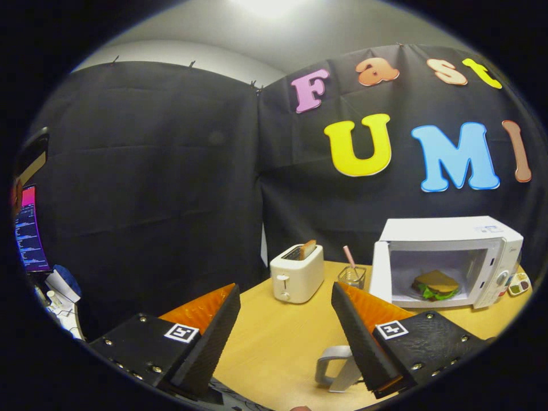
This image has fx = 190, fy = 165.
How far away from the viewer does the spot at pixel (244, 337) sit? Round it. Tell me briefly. Depth: 37cm.
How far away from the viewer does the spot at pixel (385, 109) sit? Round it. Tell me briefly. Depth: 62cm.
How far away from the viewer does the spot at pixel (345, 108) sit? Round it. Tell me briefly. Depth: 76cm.
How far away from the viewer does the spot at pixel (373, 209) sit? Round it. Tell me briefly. Depth: 73cm.
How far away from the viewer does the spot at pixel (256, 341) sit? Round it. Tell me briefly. Depth: 35cm.
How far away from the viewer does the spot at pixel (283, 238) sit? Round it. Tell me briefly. Depth: 106cm.
